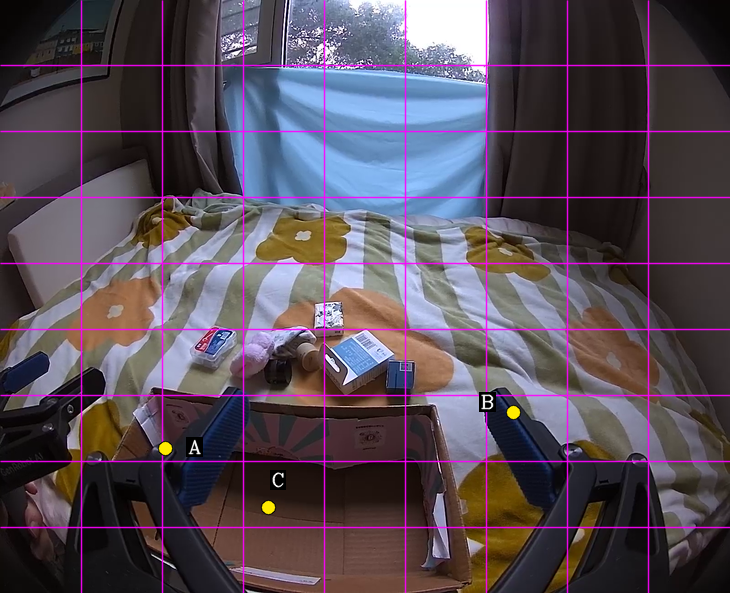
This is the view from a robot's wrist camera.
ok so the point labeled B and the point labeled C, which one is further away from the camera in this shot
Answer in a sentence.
The point labeled C is further away.

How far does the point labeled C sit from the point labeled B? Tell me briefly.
About 0.262 m apart.

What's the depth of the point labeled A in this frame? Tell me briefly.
About 0.060 m from the camera.

